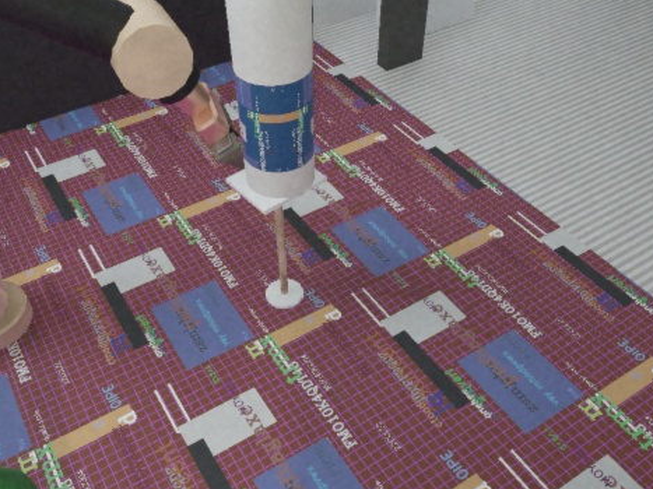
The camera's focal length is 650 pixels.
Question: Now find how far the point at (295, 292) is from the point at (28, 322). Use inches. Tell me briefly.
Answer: Estimated: 15.6 inches.

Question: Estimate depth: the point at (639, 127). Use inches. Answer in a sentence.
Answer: That's 99.6 inches.

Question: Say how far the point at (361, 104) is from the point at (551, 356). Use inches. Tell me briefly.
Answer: About 27.1 inches, straight-line.

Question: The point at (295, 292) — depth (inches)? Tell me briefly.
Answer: About 38.7 inches.

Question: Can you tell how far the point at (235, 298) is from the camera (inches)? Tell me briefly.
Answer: 38.8 inches.

